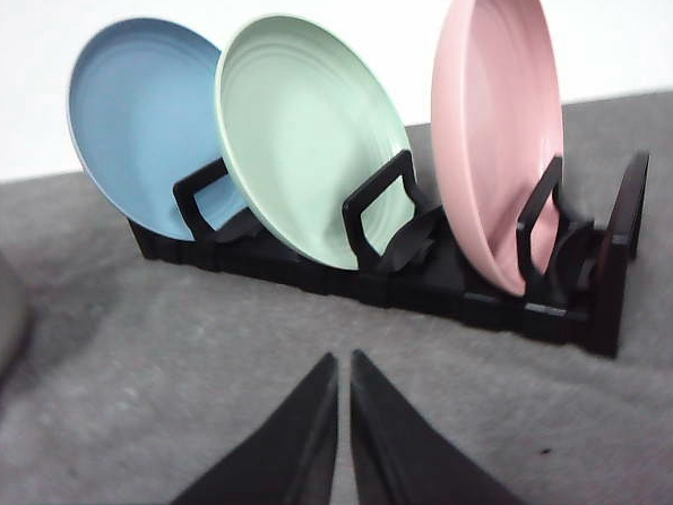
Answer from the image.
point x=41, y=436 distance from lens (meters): 0.311
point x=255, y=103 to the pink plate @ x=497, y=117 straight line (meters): 0.170
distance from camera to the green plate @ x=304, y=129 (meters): 0.406
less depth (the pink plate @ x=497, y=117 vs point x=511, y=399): point x=511, y=399
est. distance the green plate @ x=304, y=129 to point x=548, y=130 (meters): 0.188
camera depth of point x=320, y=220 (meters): 0.389
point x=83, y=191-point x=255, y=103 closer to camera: point x=255, y=103
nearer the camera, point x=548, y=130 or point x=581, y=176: point x=548, y=130
